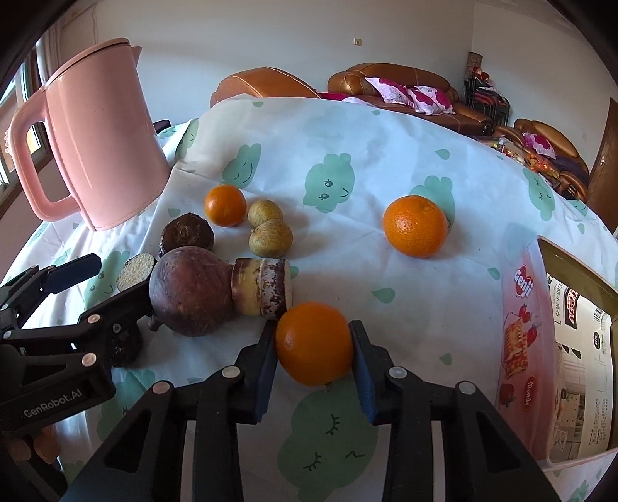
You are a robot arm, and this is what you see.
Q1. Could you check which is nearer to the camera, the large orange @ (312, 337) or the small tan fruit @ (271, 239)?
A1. Should be the large orange.

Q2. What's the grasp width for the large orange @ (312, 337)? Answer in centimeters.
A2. Somewhere near 3.3 centimeters.

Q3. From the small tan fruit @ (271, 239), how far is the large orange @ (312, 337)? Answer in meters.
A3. approx 0.076 meters

